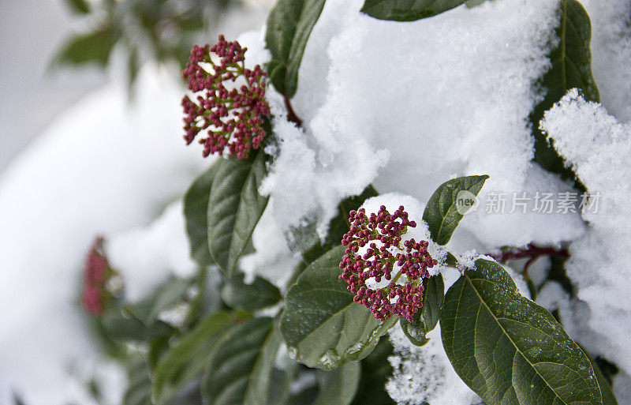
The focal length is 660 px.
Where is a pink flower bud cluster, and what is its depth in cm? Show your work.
Location: (224, 103)
Opposite edges: (219, 35), (233, 155)
Size in the image = √((233 - 219)² + (155 - 35)²) = 121 px
True size ≈ 6.0 cm
Distance = focal length × true size / size in the image = 660 × 6.0 / 121 = 32.7 cm
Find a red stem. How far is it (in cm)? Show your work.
Location: (530, 254)
Opposite edges: (489, 255), (568, 252)
Size in the image = √((568 - 489)² + (255 - 252)²) = 79 px
True size ≈ 4.1 cm
Distance = focal length × true size / size in the image = 660 × 4.1 / 79 = 34.3 cm
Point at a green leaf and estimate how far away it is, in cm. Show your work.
Location: (327, 318)
Opposite edges: (310, 266), (343, 362)
Size in the image = √((343 - 310)² + (362 - 266)²) = 102 px
True size ≈ 4.8 cm
Distance = focal length × true size / size in the image = 660 × 4.8 / 102 = 31.1 cm
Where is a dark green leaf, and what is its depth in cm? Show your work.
Location: (234, 208)
Opposite edges: (223, 272), (261, 148)
Size in the image = √((261 - 223)² + (272 - 148)²) = 130 px
True size ≈ 6.7 cm
Distance = focal length × true size / size in the image = 660 × 6.7 / 130 = 34.0 cm
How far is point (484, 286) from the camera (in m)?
0.301
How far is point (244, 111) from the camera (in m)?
0.332
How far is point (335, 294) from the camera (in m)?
0.315
